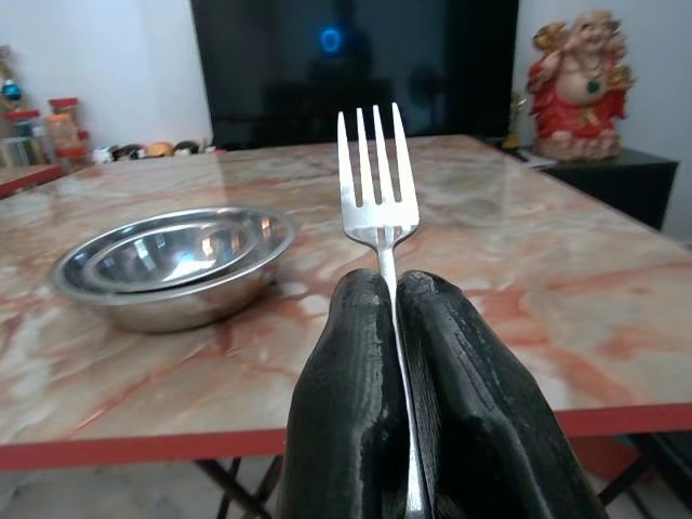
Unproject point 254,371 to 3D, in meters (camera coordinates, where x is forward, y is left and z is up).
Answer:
(0.250, 0.049, -0.068)

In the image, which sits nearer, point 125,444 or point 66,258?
point 125,444

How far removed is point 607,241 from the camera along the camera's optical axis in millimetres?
389

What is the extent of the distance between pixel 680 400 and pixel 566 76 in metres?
1.468

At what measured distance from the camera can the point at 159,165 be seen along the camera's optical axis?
896mm

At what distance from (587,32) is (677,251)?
1330mm

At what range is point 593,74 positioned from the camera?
138.6 cm

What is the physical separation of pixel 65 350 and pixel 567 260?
379 millimetres

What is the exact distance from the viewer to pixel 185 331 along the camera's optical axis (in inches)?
11.48

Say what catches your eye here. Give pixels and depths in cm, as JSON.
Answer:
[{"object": "bowl", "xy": [173, 266], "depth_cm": 32.8}, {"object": "fork", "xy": [381, 218], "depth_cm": 12.9}]

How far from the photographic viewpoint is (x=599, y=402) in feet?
0.690

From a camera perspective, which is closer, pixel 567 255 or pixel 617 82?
pixel 567 255

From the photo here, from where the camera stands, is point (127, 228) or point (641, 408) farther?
point (127, 228)

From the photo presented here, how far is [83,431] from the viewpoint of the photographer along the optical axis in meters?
0.218

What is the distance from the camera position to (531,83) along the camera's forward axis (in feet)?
4.651

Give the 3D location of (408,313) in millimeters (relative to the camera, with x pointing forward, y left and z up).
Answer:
(82, -13, -11)

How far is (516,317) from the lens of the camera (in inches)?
11.17

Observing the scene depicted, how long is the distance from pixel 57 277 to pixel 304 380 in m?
0.284
